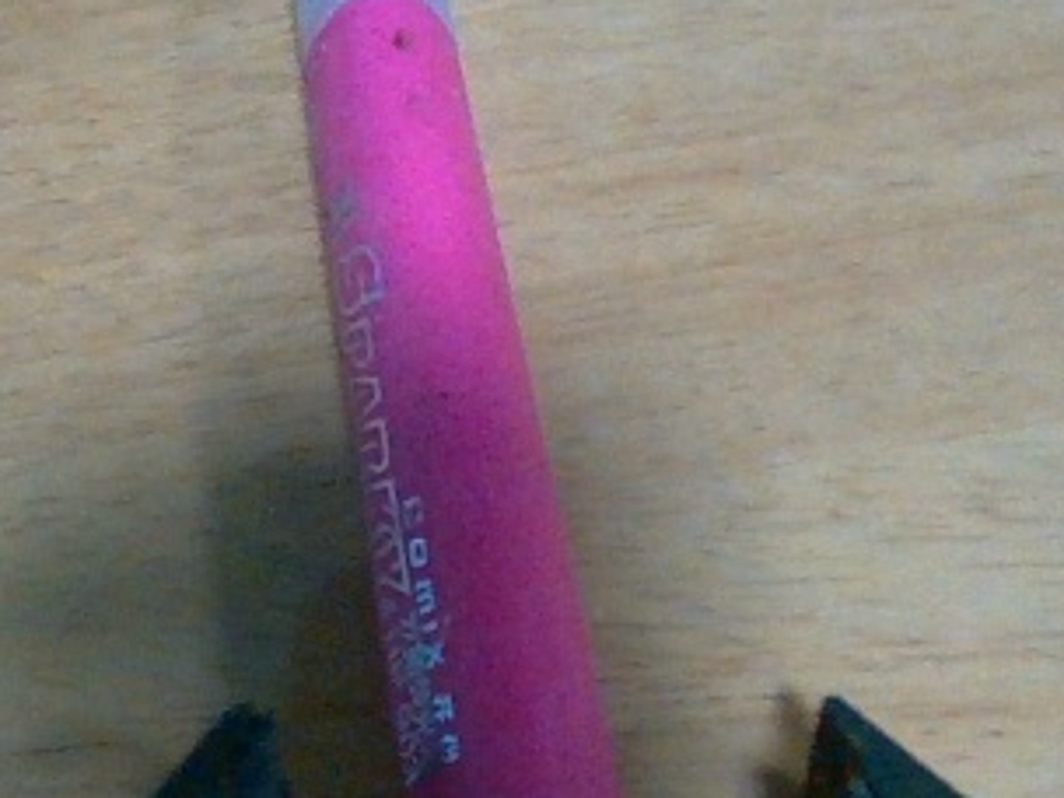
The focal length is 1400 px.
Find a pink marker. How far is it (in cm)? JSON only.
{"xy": [442, 477], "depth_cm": 10.7}
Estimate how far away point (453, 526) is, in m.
0.105
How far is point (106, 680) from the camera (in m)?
0.117
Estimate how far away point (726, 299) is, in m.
0.130
